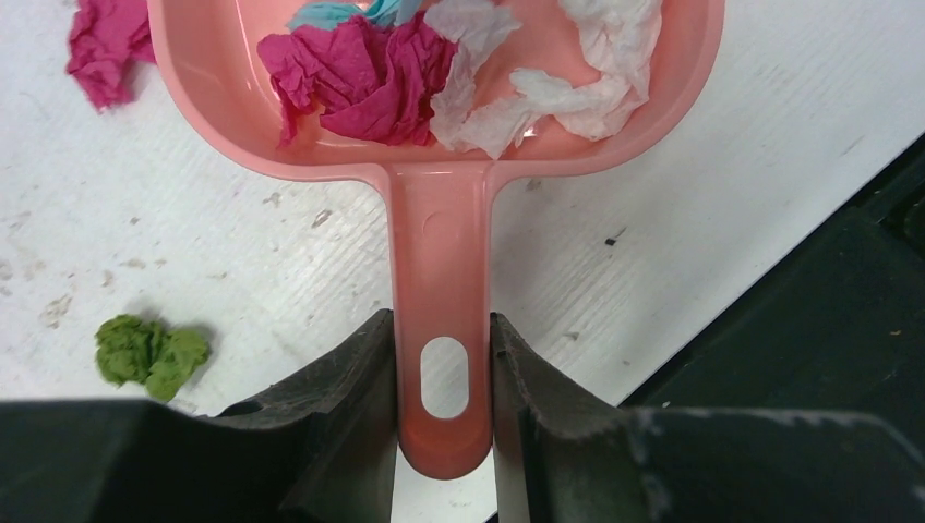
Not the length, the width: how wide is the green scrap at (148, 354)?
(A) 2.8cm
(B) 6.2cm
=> (A)
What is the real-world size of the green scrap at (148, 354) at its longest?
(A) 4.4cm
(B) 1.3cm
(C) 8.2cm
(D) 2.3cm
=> (A)
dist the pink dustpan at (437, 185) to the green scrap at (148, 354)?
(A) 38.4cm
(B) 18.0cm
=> (B)
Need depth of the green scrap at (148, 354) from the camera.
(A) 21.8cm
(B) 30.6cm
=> (A)
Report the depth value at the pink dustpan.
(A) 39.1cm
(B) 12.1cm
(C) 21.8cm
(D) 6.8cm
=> (B)
